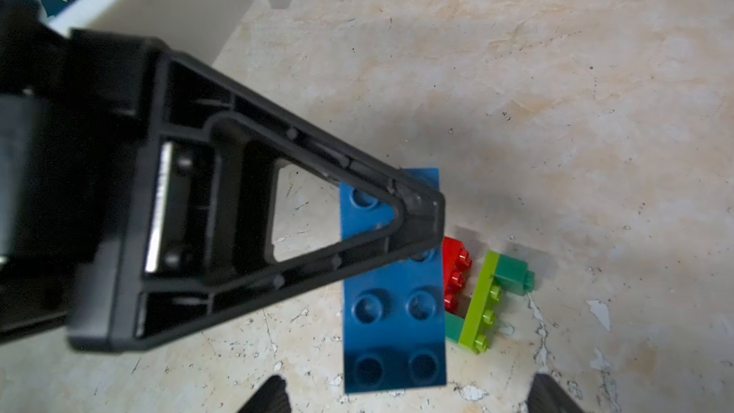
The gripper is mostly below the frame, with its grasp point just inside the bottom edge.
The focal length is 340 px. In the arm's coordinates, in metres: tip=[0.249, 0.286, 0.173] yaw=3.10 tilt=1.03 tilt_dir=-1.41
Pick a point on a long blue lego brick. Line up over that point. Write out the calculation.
Long blue lego brick: at (394, 317)
Going straight down, the gripper lands at: (413, 396)
Gap right in the image ≈ -0.004 m
Gap up in the image ≈ 0.020 m
Image right, in the arm's axes = (cos(yaw), sin(yaw)) = (cos(3.10), sin(3.10)) = (-0.999, 0.042)
Image up, in the arm's axes = (-sin(yaw), cos(yaw)) = (-0.042, -0.999)
Move = gap right × image right + gap up × image up = -0.004 × (-0.999, 0.042) + 0.020 × (-0.042, -0.999) = (0.003, -0.020) m
New position = tip + move = (0.249, 0.286) + (0.003, -0.020) = (0.252, 0.266) m
Length of the move = √(0.003² + (-0.020)²) = 0.02022 m
Lined up before the move (within 0.02 m)? 0.02022 ≥ 0.02, so no
